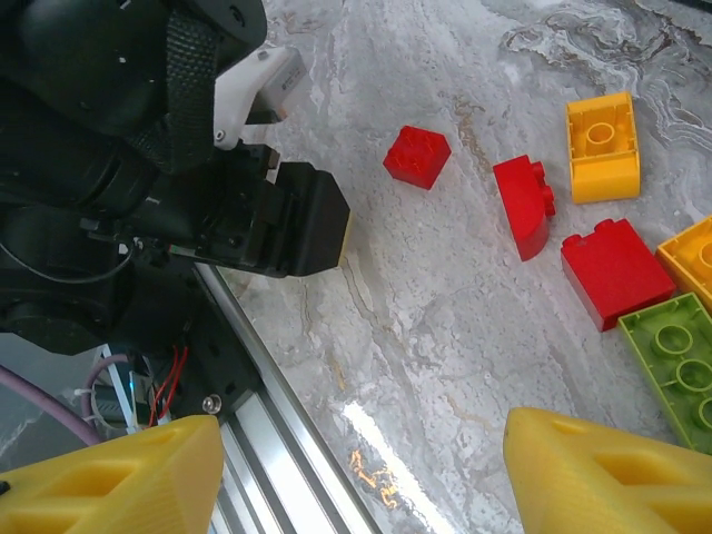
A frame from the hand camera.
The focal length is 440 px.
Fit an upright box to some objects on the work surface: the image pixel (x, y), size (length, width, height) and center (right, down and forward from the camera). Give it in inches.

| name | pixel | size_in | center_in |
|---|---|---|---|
| yellow toy brick | [604, 156] | [2.2, 1.2, 0.9] | [5.3, -2.5, 9.2] |
| red toy brick | [527, 200] | [1.9, 1.0, 1.2] | [3.8, -1.2, 9.3] |
| red toy brick | [417, 157] | [1.4, 1.3, 0.9] | [1.7, -2.7, 11.3] |

